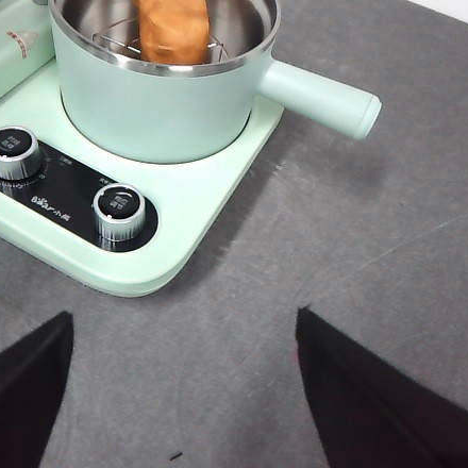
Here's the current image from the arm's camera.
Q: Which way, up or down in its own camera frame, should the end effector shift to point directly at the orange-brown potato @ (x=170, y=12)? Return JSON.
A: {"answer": "up"}
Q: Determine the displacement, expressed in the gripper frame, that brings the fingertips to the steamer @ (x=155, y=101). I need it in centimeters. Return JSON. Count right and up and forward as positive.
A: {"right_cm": -1.8, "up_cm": 2.8, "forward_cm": 20.1}
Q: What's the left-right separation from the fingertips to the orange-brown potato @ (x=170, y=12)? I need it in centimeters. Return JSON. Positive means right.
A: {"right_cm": -0.9}
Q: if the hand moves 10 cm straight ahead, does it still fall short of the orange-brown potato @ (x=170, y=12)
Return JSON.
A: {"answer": true}
